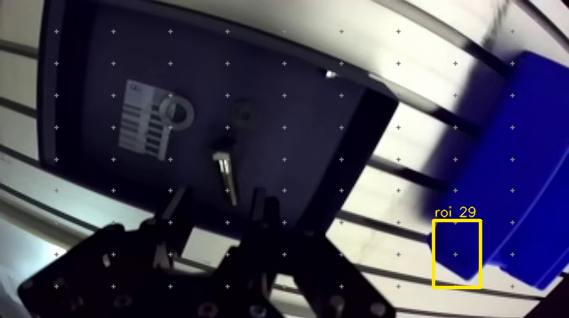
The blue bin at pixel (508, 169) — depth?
~6.5 in
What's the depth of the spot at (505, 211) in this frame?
~6.3 in
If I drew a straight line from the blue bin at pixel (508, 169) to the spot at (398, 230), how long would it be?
~4.4 in
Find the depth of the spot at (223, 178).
~8.0 in
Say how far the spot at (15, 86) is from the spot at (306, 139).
~9.1 in
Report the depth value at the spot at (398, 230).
~10.0 in
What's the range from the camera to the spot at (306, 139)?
~7.9 in
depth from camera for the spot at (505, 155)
~6.8 in
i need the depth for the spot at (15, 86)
~7.4 in
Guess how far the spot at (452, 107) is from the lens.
~7.6 in
